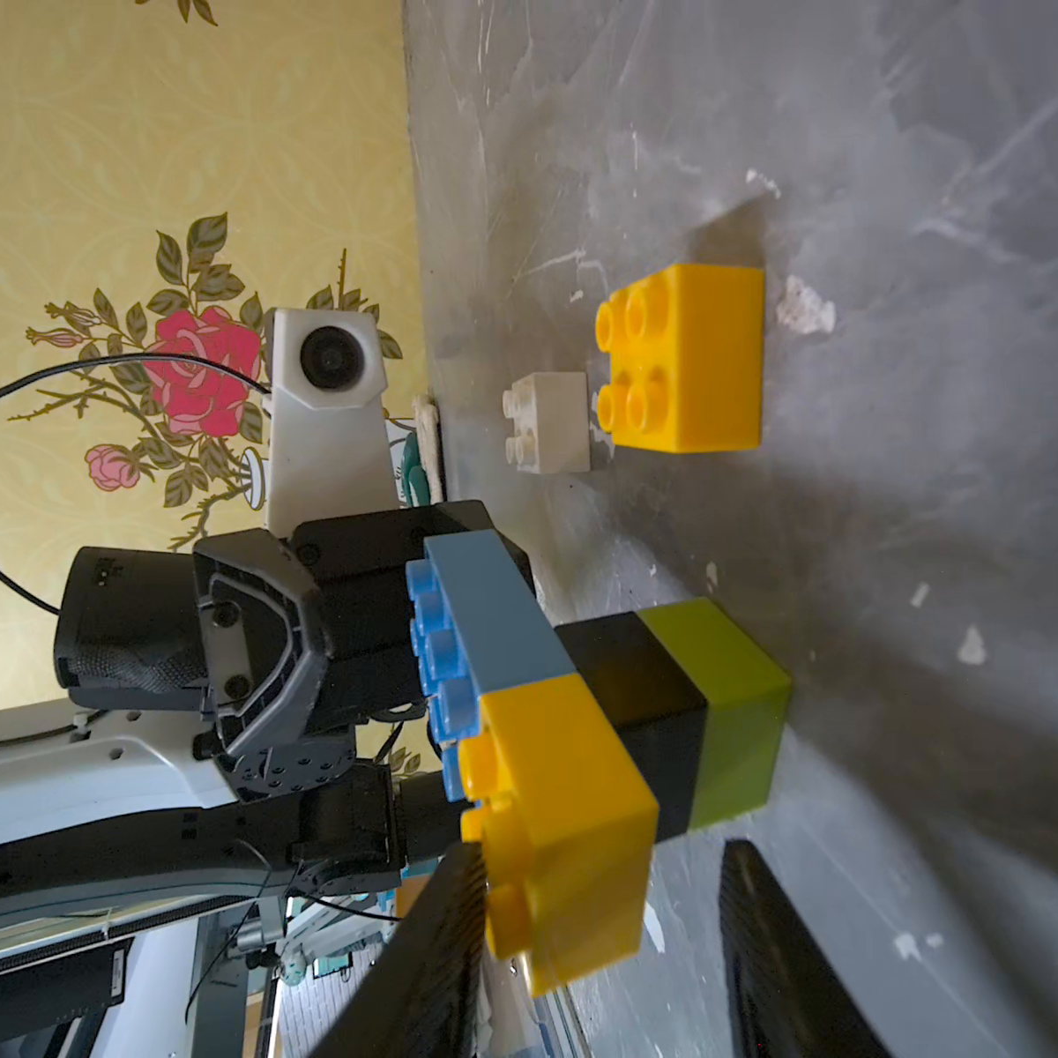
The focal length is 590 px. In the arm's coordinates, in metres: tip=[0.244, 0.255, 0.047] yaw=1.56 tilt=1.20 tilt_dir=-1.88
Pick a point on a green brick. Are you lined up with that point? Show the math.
Green brick: at (733, 715)
Spot straight below the gripper: (815, 807)
Offset right in the image: about -0.008 m
Offset up in the image: about 0.016 m
Image right, in the arm's axes = (cos(yaw), sin(yaw)) = (cos(1.56), sin(1.56)) = (0.011, 1.000)
Image up, in the arm's axes = (-sin(yaw), cos(yaw)) = (-1.000, 0.011)
Move = offset right * image right + offset up * image up = -0.008 * (0.011, 1.000) + 0.016 * (-1.000, 0.011) = (-0.016, -0.008) m
Goal = tip + move = (0.244, 0.255) + (-0.016, -0.008) = (0.228, 0.247) m
Length of the move = sqrt((-0.016)^2 + (-0.008)^2) = 0.018 m
Lined up (within 0.02 m)? 0.018 < 0.02, so yes
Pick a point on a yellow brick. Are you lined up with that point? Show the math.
Yellow brick: at (570, 804)
Spot straight below the gripper: (815, 807)
Offset right in the image: about 0.008 m (measured in the arm's xy plane; from this camera angle, the point appears left of the landing spot)
Offset up in the image: about 0.017 m
Image right, in the arm's axes = (cos(yaw), sin(yaw)) = (cos(1.56), sin(1.56)) = (0.011, 1.000)
Image up, in the arm's axes = (-sin(yaw), cos(yaw)) = (-1.000, 0.011)
Move = offset right * image right + offset up * image up = 0.008 * (0.011, 1.000) + 0.017 * (-1.000, 0.011) = (-0.017, 0.008) m
Goal = tip + move = (0.244, 0.255) + (-0.017, 0.008) = (0.227, 0.263) m
Length of the move = sqrt((-0.017)^2 + 0.008^2) = 0.019 m
Lined up (within 0.02 m)? 0.019 < 0.02, so yes
